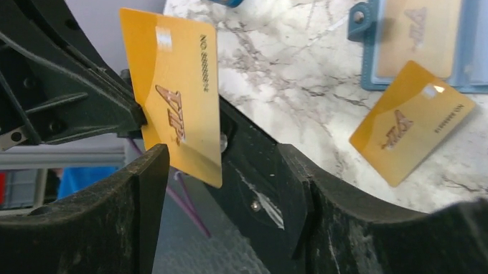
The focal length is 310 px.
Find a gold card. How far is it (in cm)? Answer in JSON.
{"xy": [421, 107], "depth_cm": 22.2}
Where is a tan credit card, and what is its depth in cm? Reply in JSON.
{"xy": [170, 43], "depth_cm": 13.3}
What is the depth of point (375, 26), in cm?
25.4
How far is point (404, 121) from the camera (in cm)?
23.2
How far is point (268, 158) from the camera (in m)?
0.357
